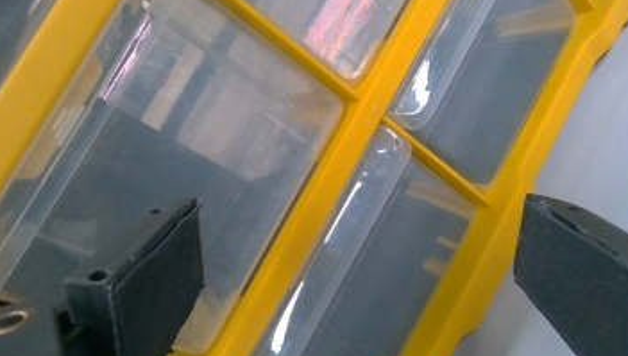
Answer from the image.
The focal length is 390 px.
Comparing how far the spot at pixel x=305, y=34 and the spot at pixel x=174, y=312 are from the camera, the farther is the spot at pixel x=305, y=34.
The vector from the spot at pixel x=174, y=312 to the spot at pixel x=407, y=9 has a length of 14.2 cm.
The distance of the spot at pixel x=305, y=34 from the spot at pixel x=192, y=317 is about 11.4 cm.
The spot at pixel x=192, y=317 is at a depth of 14.3 cm.
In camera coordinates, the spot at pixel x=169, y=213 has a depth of 8.6 cm.
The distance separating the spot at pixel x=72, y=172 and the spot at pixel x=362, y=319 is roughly 13.4 cm.
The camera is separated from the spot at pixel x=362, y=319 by 18.1 cm.
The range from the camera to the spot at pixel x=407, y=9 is 16.0 cm.
